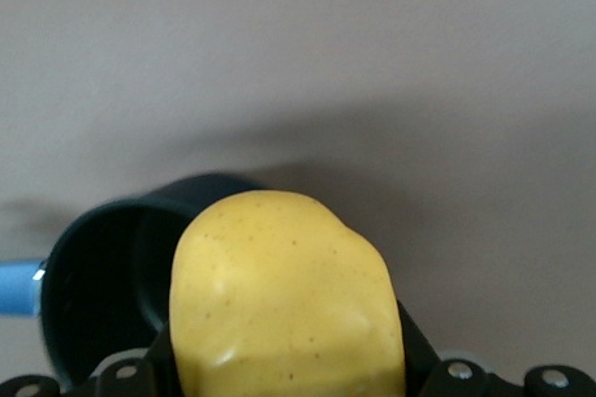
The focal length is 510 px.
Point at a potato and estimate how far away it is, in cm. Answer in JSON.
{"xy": [288, 333], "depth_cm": 11.1}
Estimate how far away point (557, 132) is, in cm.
28.9
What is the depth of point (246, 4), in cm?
32.5
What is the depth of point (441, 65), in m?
0.300
